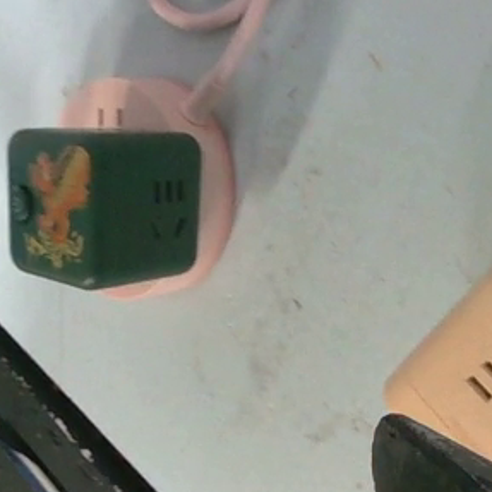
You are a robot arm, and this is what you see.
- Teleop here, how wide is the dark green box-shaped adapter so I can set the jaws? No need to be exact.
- 7 cm
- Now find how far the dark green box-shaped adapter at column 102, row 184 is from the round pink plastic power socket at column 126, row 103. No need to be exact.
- 8 cm
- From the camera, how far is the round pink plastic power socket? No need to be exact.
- 32 cm
